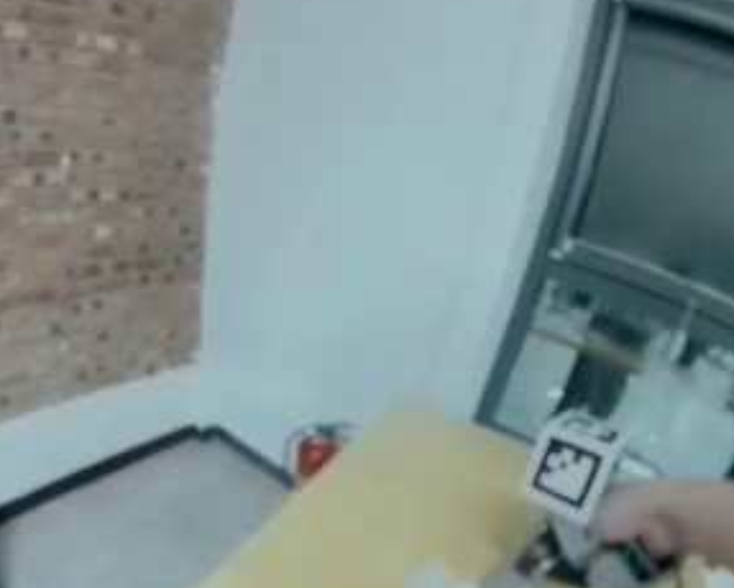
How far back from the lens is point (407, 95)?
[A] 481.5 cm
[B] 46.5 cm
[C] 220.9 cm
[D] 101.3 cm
[D]
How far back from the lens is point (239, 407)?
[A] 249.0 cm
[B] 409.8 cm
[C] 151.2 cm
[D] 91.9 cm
[C]
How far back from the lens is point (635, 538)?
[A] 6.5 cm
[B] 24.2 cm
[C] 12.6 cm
[B]
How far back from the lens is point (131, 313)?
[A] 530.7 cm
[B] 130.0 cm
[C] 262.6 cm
[B]
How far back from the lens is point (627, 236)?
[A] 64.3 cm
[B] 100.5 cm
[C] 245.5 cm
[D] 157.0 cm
[B]
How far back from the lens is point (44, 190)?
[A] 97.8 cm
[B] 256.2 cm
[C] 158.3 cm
[A]
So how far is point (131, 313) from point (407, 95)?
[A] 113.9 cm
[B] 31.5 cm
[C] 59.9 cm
[A]
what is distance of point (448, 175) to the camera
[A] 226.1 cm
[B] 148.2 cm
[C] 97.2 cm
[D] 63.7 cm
[C]
